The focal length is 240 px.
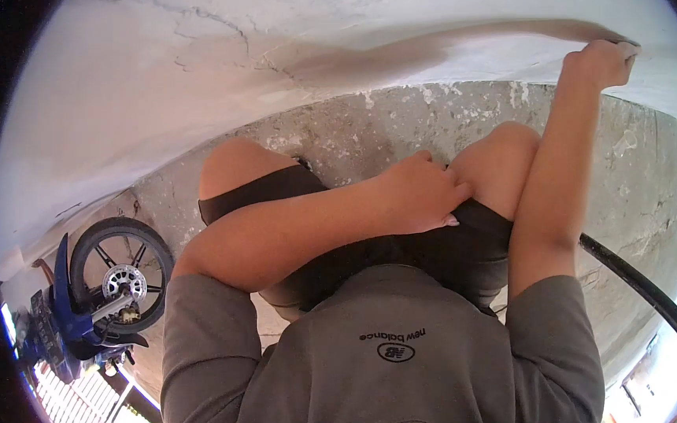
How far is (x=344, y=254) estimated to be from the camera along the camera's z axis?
0.421m

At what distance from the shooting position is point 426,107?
587mm

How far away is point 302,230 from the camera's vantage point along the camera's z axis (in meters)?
0.230

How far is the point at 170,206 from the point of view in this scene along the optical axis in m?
0.760

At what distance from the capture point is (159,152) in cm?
61.8

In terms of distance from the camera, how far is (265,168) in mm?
279

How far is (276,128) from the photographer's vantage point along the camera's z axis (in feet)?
2.103

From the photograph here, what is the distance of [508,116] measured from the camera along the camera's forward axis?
1.835ft
